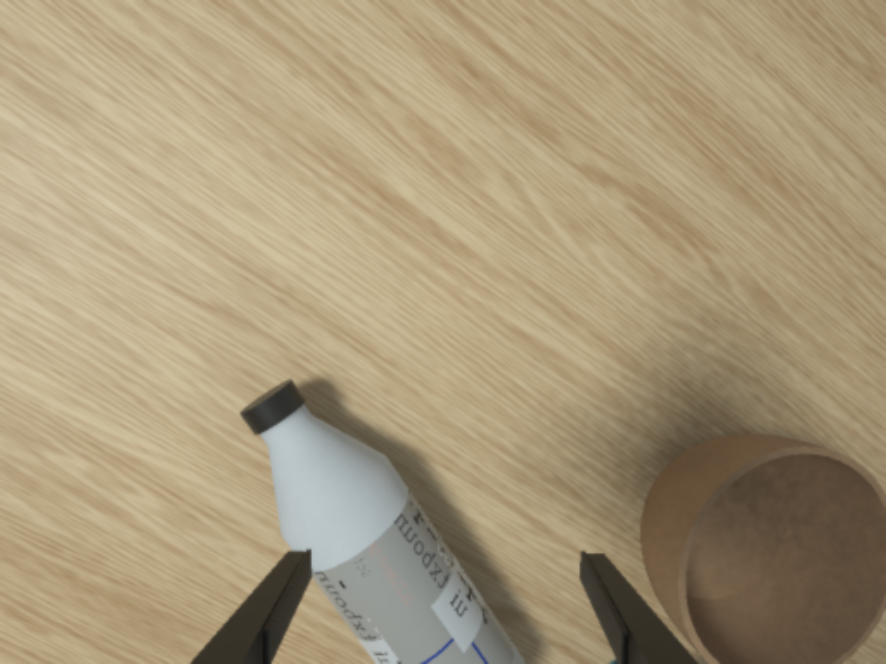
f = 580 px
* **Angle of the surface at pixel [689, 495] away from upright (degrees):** 2
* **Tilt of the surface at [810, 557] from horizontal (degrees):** 71
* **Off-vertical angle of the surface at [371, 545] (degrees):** 78
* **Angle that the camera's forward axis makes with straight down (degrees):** 12
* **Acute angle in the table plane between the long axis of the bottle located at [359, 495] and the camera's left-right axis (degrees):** 58
